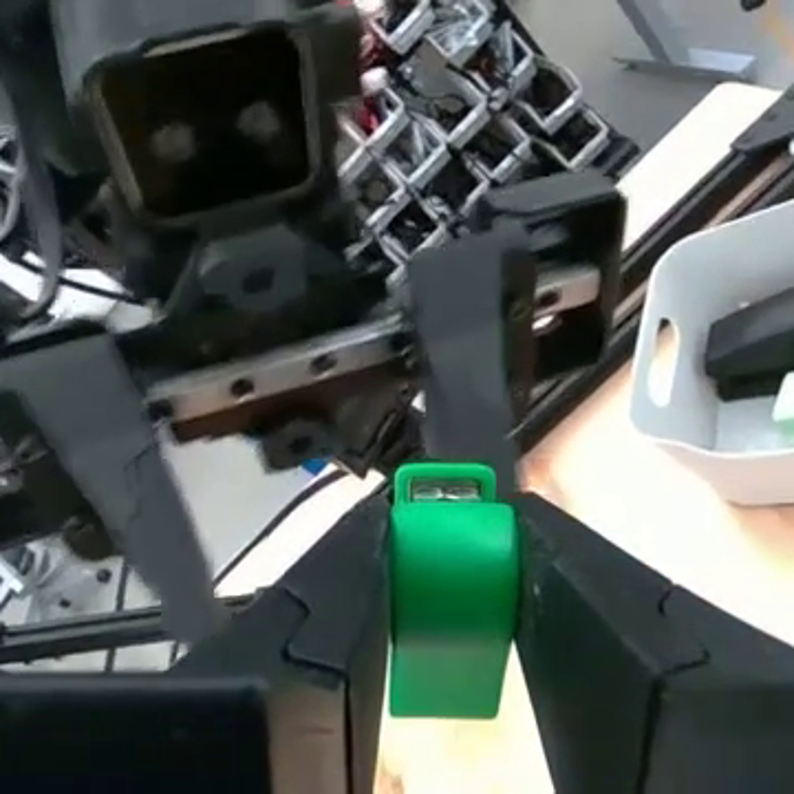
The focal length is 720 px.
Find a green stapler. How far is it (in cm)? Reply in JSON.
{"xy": [453, 578], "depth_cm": 9.3}
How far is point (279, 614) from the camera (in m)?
0.07
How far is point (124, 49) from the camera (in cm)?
13.6
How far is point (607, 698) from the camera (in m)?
0.07
